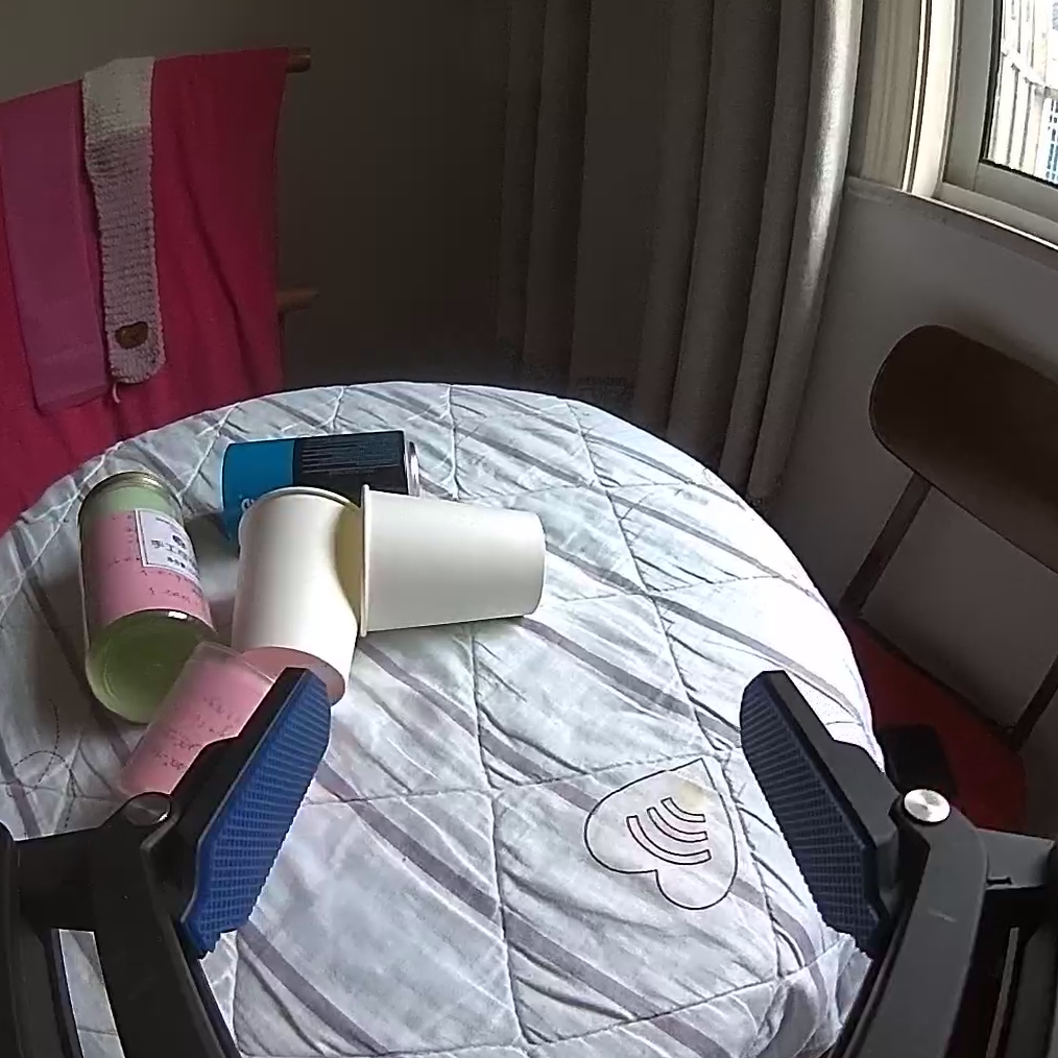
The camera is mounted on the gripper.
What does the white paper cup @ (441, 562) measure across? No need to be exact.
58 millimetres.
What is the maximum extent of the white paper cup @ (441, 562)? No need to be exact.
86 millimetres.
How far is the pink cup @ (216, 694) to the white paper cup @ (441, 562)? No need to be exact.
123 millimetres.
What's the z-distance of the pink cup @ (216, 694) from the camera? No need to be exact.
206 millimetres.
